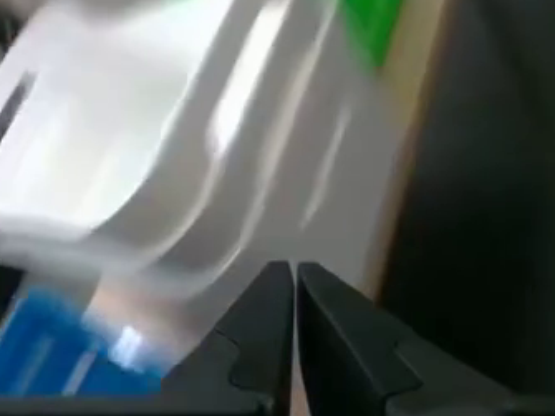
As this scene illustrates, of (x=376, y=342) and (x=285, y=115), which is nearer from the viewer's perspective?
(x=376, y=342)

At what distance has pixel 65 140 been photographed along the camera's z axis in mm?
282

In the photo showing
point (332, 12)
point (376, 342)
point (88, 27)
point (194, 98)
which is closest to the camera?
point (376, 342)

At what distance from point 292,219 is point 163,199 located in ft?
0.182

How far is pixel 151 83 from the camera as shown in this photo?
0.280 metres

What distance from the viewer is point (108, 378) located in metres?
0.308

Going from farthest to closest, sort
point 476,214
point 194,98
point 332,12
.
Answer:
point 476,214 > point 332,12 > point 194,98

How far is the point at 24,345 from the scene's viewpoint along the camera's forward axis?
28.3 centimetres

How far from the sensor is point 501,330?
1.134 ft

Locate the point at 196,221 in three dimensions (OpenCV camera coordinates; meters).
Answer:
(-0.025, 0.004, 0.161)

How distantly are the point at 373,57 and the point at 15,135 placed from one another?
0.195 metres

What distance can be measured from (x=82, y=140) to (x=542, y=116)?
320 millimetres

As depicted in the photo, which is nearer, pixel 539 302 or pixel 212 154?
pixel 212 154

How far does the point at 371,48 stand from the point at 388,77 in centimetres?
1.9

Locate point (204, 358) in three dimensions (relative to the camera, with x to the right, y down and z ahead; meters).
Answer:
(-0.009, 0.018, 0.065)

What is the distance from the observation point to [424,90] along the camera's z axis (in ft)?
0.922

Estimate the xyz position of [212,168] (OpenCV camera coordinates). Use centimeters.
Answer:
(-2.0, -1.2, 16.5)

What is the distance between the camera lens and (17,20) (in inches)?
119.73

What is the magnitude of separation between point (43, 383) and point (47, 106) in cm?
15.3

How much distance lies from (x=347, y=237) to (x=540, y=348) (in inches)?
6.97

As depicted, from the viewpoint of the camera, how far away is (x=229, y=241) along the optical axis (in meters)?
0.174

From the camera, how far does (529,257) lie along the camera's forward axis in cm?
35.7
